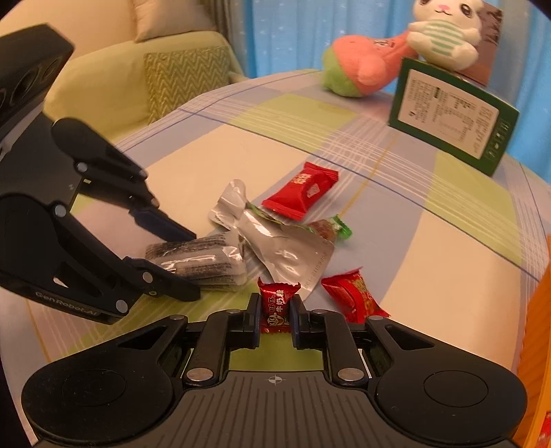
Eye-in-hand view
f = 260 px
Prompt: If a photographer sorted just the silver wrapper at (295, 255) and the pink-green plush into near and far layers, would the pink-green plush go in the foreground or the background? Format: JSON
Response: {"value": "the background"}

Prompt: Judging sizes from this photo as if everything were the same distance away, would you underestimate or overestimate the size of the pink-green plush relative to the large red packet at (314, 181)? Format: JSON
Response: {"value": "underestimate"}

Prompt: If a loop walks image rows from top to bottom, which of the large red packet at (314, 181) or the silver wrapper does it hit first? Format: JSON
Response: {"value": "the large red packet"}

Prompt: If the pink-green plush gets towed away from the middle of the image, which side goes first, right or left? Format: JSON
Response: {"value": "right"}

